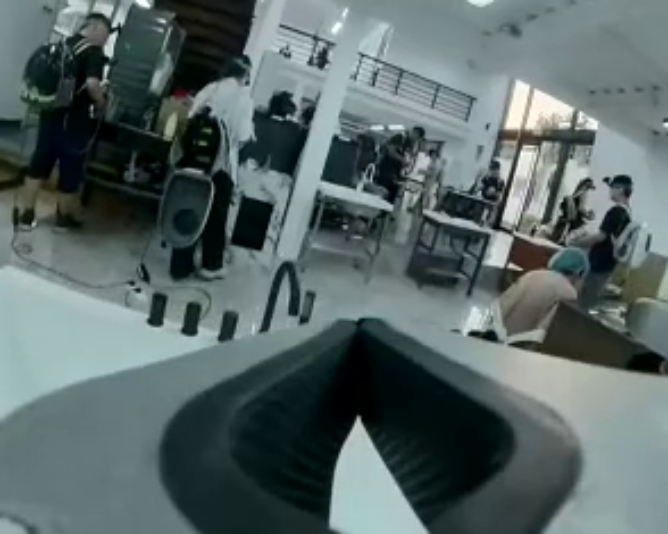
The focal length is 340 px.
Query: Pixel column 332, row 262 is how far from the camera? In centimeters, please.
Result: approx. 372.8cm
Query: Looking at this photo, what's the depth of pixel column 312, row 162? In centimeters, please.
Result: approx. 320.1cm
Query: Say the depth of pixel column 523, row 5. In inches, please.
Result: approx. 87.7in
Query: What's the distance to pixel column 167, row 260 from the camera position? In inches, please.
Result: approx. 102.9in
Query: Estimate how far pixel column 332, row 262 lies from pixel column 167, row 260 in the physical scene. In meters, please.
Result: approx. 1.691m
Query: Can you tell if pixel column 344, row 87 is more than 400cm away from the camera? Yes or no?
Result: no
